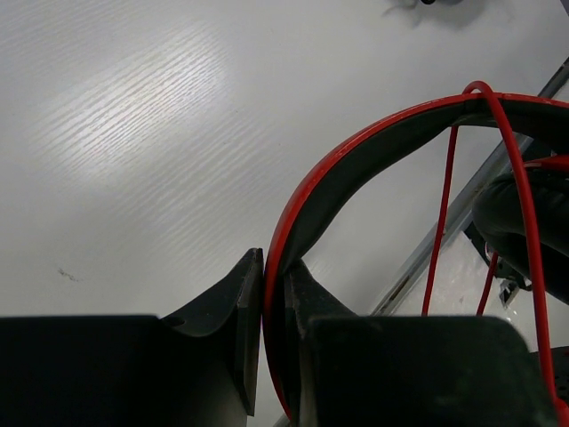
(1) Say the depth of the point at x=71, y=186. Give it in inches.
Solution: Around 8.9 inches.
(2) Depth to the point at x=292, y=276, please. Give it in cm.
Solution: 10.7 centimetres or so.
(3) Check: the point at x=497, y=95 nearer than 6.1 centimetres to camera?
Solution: No
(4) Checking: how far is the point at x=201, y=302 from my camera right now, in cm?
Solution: The depth is 8.8 centimetres.
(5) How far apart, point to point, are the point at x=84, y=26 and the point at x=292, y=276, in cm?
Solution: The distance is about 24.4 centimetres.
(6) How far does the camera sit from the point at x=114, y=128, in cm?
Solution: 24.0 centimetres.
